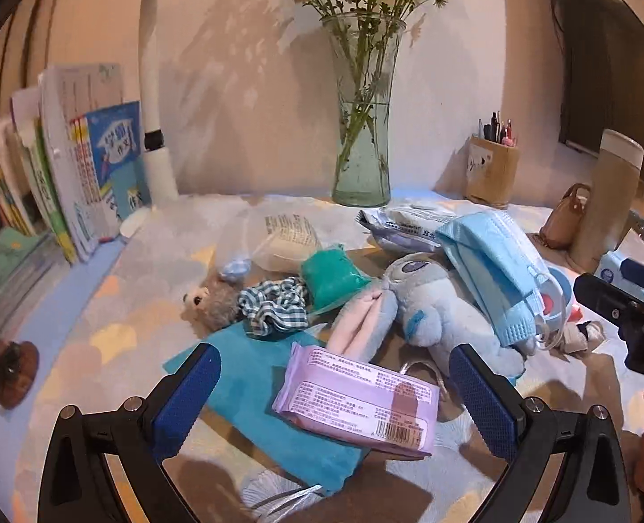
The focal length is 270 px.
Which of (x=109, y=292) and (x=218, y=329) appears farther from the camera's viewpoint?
(x=109, y=292)

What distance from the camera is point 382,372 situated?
0.129 metres

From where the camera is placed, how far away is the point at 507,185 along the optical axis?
1.251 feet

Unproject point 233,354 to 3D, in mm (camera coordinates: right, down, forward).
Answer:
(-56, 58, 159)

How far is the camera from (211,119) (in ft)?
1.293

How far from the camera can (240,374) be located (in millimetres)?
143

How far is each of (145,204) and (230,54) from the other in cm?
31.3

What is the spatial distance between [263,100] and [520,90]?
1.626 ft

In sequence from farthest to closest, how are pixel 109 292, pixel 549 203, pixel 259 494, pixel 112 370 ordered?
pixel 549 203 > pixel 109 292 > pixel 112 370 > pixel 259 494

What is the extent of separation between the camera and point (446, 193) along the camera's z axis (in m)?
0.473

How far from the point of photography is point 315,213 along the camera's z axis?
1.219ft

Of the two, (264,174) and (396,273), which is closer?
(396,273)

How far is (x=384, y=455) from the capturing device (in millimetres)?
119

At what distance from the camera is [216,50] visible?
1.071ft

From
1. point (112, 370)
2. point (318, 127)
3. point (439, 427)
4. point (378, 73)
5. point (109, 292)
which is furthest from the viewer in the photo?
point (318, 127)

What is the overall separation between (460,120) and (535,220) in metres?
0.225

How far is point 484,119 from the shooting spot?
40.0cm

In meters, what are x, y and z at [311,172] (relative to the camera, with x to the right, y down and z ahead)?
(-0.018, -0.154, 0.460)

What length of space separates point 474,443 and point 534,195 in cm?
60.8

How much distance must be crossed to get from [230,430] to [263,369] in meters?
0.045

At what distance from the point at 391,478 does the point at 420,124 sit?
0.489 metres

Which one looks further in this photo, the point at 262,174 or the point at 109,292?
the point at 262,174

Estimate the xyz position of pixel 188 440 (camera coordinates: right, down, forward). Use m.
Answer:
(-0.081, 0.106, 0.123)
